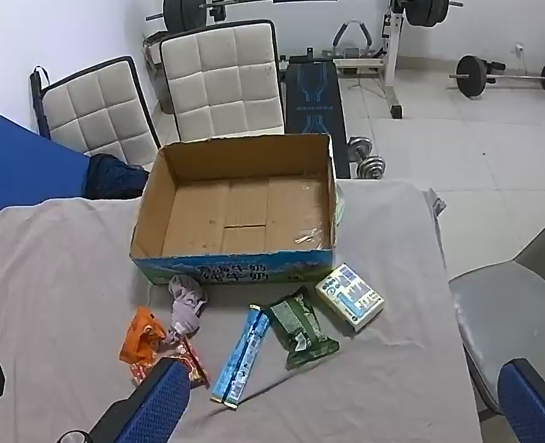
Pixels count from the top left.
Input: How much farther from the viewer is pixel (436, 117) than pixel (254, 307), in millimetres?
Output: by 1374 mm
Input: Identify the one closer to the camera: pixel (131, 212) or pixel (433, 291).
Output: The nearer one is pixel (433, 291).
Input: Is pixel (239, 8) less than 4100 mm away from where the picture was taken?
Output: Yes.
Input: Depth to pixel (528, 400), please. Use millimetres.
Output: 78 mm.
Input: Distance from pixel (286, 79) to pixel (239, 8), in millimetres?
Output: Estimated: 570 mm.
